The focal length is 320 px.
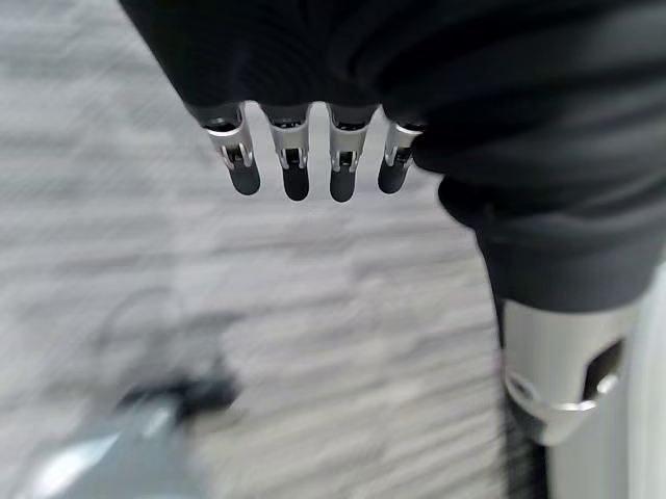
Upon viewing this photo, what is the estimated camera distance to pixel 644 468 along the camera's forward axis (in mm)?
593

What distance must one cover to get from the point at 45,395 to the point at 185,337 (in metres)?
0.217

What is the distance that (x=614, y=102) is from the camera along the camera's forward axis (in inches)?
1.75

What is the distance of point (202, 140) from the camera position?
0.589 meters

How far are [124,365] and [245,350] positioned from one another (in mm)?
197

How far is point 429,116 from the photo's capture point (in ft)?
0.207

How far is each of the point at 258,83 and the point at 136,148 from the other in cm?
59.9

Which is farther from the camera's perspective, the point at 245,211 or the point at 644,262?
the point at 245,211

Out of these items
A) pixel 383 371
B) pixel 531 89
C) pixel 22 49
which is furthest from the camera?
pixel 383 371

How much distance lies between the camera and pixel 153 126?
22.14 inches

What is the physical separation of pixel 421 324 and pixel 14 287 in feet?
2.504

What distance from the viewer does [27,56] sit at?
50.1cm

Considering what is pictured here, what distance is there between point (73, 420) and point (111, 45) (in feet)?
2.034

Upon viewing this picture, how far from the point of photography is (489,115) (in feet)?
0.178

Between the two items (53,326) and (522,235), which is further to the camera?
(53,326)

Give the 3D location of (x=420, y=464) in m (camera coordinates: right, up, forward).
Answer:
(0.195, -0.476, 0.793)

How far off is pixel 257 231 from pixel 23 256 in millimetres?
359

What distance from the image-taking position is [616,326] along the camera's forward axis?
6.6cm

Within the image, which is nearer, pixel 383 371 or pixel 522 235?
pixel 522 235

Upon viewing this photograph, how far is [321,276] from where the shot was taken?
2.251ft

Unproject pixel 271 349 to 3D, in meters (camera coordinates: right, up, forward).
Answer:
(-0.138, -0.163, 0.648)

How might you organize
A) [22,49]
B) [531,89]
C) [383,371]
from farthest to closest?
[383,371] > [22,49] > [531,89]

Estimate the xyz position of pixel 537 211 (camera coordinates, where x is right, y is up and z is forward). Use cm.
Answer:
(3.6, 1.0, 5.9)
